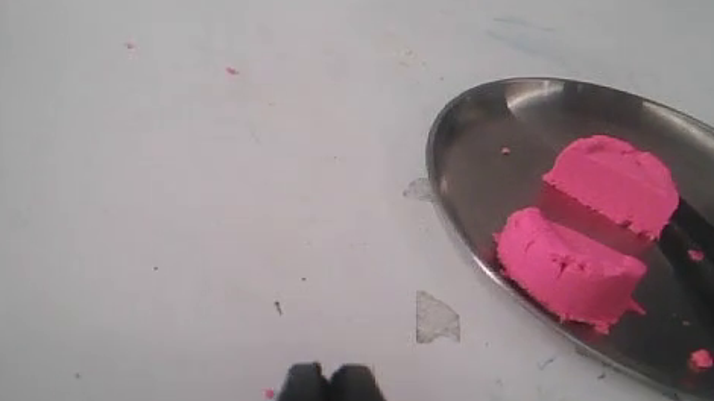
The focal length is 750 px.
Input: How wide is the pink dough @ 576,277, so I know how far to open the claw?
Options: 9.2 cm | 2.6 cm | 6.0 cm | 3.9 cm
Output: 3.9 cm
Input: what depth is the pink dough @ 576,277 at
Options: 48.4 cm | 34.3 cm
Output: 34.3 cm
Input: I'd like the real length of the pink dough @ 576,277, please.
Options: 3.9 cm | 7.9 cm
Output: 7.9 cm
